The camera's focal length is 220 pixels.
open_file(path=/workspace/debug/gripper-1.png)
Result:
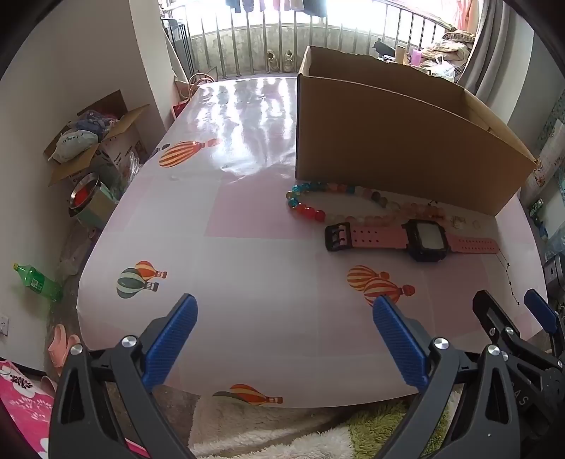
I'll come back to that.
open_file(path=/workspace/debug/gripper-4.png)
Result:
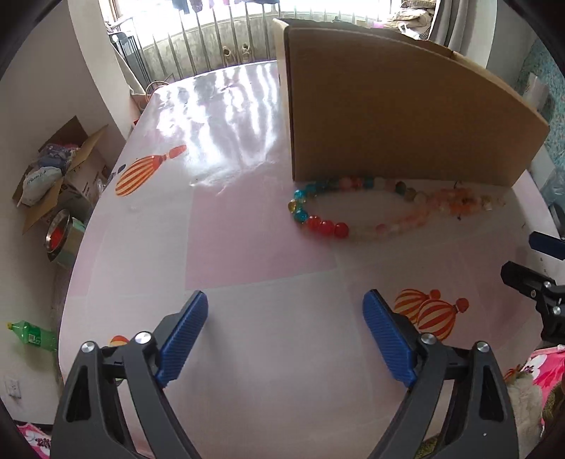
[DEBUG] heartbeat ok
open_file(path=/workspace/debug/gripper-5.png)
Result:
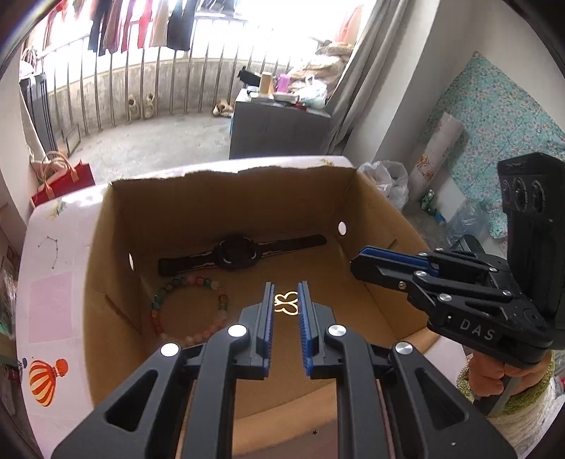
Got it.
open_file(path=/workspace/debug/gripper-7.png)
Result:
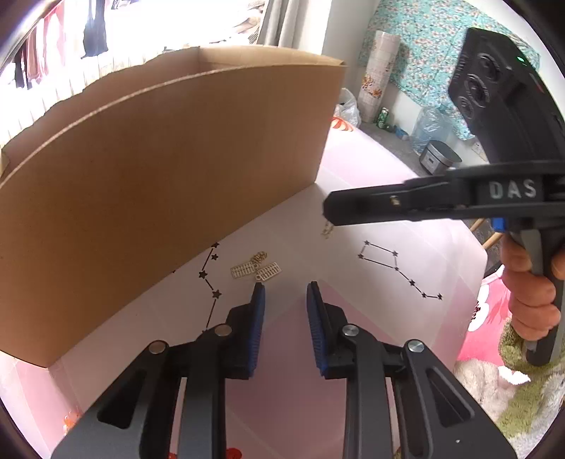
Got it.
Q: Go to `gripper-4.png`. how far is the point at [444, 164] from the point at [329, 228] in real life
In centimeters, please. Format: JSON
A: {"result_cm": 13.1}
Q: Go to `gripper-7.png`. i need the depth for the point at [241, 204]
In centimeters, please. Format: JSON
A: {"result_cm": 14.8}
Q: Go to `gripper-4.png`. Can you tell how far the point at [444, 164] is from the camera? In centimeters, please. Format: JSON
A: {"result_cm": 14.6}
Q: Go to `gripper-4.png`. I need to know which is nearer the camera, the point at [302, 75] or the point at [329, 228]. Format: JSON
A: {"result": "point at [302, 75]"}
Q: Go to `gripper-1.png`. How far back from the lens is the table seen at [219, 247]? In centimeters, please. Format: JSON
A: {"result_cm": 18.7}
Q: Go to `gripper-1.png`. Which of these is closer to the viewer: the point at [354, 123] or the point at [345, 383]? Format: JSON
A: {"result": "point at [345, 383]"}
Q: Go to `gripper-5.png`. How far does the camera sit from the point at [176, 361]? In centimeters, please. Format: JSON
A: {"result_cm": 5.9}
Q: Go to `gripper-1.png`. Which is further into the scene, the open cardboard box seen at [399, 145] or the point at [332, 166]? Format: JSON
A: {"result": "point at [332, 166]"}
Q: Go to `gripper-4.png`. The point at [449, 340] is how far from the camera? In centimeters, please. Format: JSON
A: {"result_cm": 9.5}
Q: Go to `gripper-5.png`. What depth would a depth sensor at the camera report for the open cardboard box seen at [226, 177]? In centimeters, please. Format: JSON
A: {"result_cm": 21.7}
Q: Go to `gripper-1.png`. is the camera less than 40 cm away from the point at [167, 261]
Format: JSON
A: {"result": true}
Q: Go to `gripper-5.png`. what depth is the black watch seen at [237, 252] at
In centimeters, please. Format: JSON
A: {"result_cm": 26.6}
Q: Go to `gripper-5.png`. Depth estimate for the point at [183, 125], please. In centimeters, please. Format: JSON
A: {"result_cm": 154.5}
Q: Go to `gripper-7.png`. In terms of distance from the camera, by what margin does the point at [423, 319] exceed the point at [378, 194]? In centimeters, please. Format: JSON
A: {"result_cm": 2.7}
